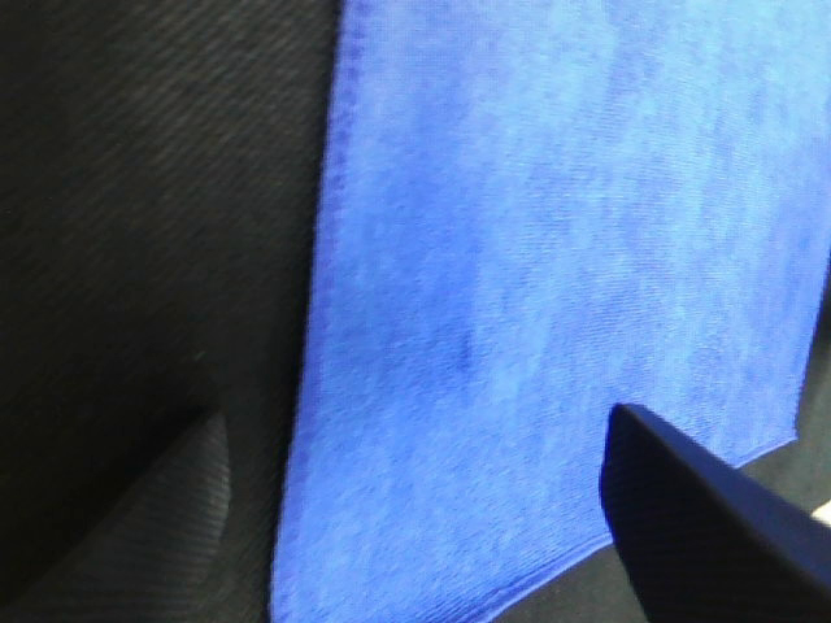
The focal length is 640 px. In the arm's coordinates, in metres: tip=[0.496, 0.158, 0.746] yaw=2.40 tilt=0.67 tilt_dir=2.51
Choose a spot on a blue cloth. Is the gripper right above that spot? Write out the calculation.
Blue cloth: at (575, 223)
Going straight down, the gripper lands at: (338, 400)
Gap right in the picture: about 0.087 m
Gap up in the picture: about 0.028 m
Picture right, in the arm's axes = (cos(yaw), sin(yaw)) = (cos(2.40), sin(2.40)) = (-0.737, 0.675)
Picture up, in the arm's axes = (-sin(yaw), cos(yaw)) = (-0.675, -0.737)
Move = gap right * picture right + gap up * picture up = 0.087 * (-0.737, 0.675) + 0.028 * (-0.675, -0.737) = (-0.083, 0.038) m
New position = tip + move = (0.496, 0.158) + (-0.083, 0.038) = (0.413, 0.196) m
Length of the move = sqrt((-0.083)^2 + 0.038^2) = 0.091 m
Lined up (within 0.02 m)? 0.091 >= 0.02, so no
